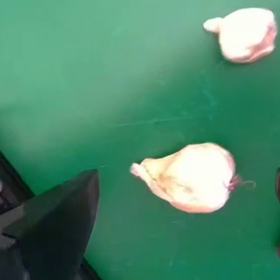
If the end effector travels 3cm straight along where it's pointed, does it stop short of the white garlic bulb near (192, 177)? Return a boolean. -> true
